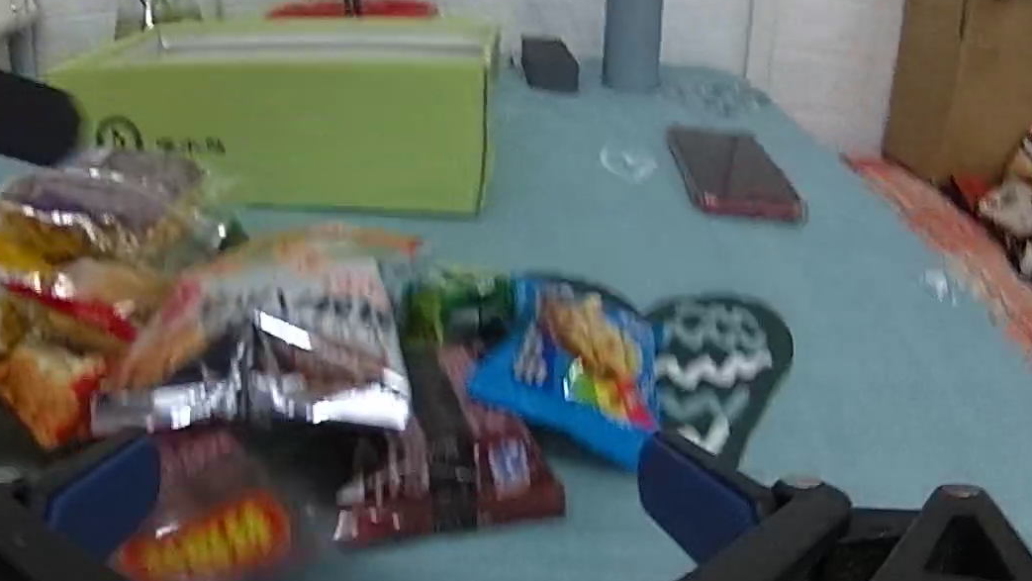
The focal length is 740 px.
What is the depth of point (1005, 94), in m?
0.63
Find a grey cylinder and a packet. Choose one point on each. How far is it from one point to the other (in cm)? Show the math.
Grey cylinder: pixel (633, 2), depth ≈ 66.7 cm
Packet: pixel (573, 368), depth ≈ 24.5 cm
Gap across the image ≈ 32.8 cm
Depth gap = 66.7 - 24.5 = 42.2 cm
Distance = √(gap across the image² + depth gap²) = √(32.8² + 42.2²) = 53.4 cm
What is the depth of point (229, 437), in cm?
20.4
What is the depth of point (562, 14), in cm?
83.7
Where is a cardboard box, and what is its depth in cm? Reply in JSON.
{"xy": [990, 64], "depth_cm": 61.9}
